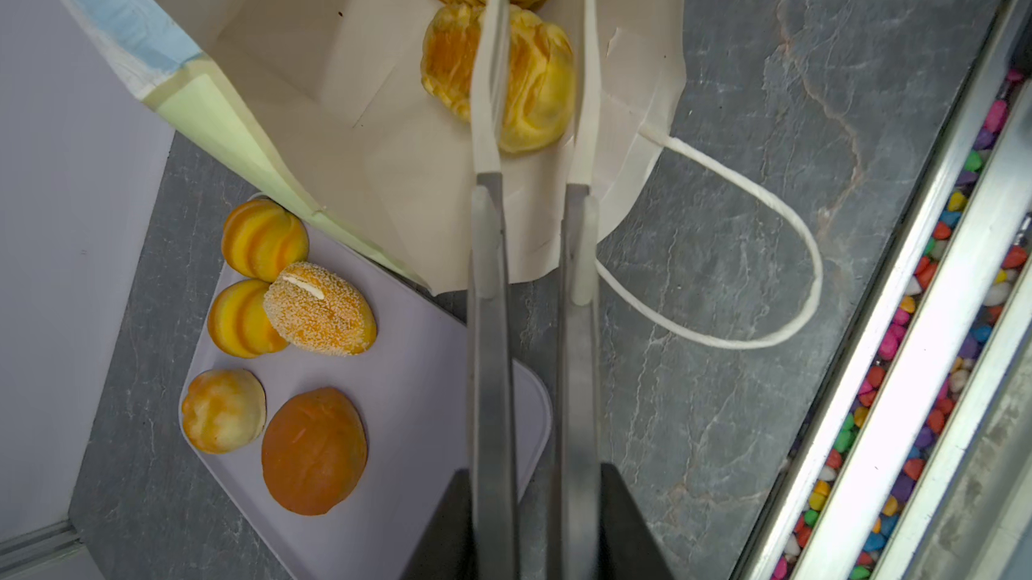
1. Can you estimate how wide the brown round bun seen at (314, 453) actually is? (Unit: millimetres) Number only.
86
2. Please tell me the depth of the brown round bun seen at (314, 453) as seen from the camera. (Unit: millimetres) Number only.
325
